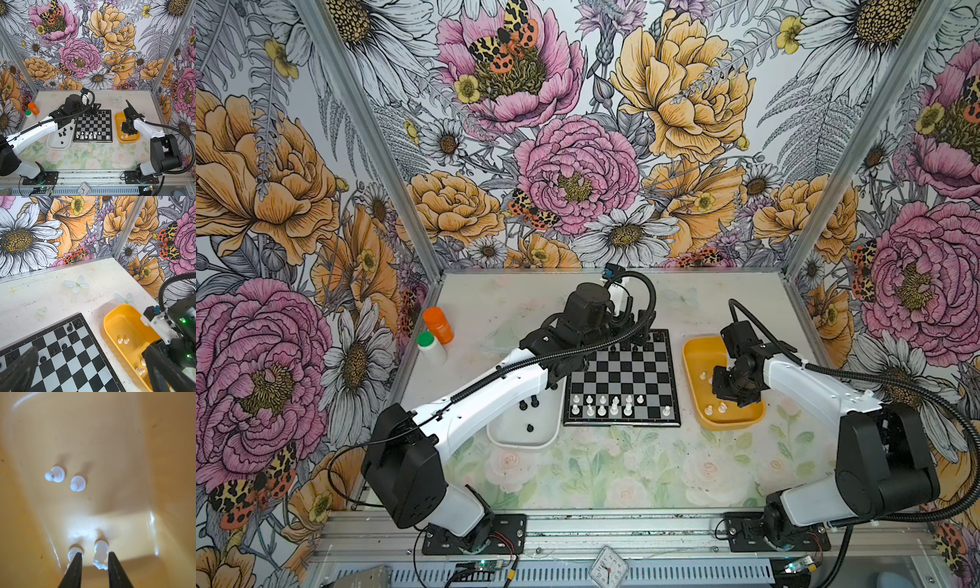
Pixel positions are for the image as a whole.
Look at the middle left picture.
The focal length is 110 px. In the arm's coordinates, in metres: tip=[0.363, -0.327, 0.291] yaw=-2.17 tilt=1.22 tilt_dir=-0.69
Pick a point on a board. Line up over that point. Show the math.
Board: at (75, 365)
Spot straight below the gripper: (66, 384)
Offset right in the image ≈ 0.019 m
Offset up in the image ≈ 0.038 m
Image right, in the arm's axes = (cos(yaw), sin(yaw)) = (cos(-2.17), sin(-2.17)) = (-0.564, -0.826)
Image up, in the arm's axes = (-sin(yaw), cos(yaw)) = (0.826, -0.564)
Move = offset right × image right + offset up × image up = 0.019 × (-0.564, -0.826) + 0.038 × (0.826, -0.564) = (0.021, -0.037) m
New position = tip + move = (0.363, -0.327) + (0.021, -0.037) = (0.384, -0.364) m
Length of the move = √(0.021² + (-0.037)²) = 0.043 m
Lined up before the move (within 0.02 m)? 0.043 ≥ 0.02, so no
